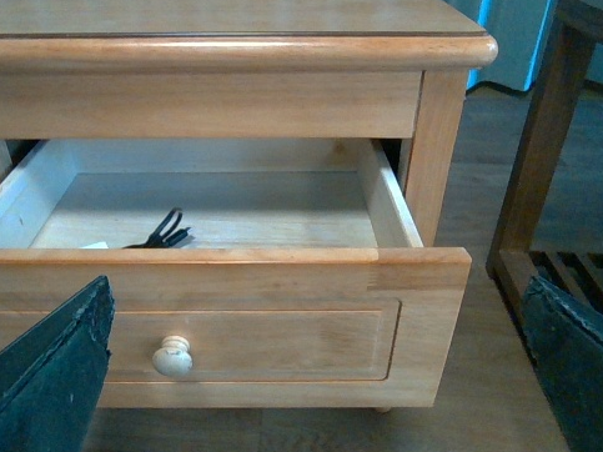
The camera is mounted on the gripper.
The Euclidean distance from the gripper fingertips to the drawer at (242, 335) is 24.3 centimeters.
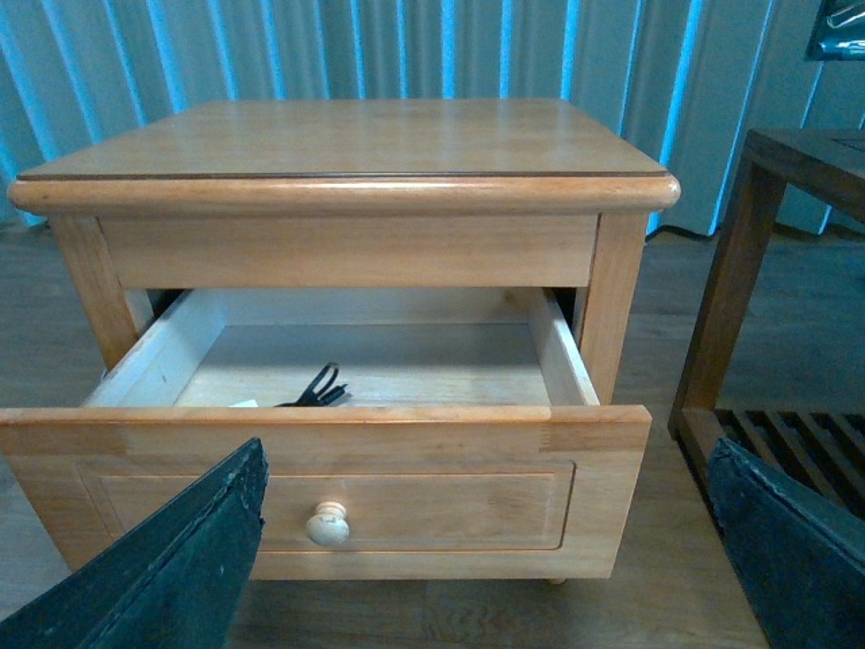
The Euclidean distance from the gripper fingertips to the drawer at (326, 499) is 25.1 centimeters.
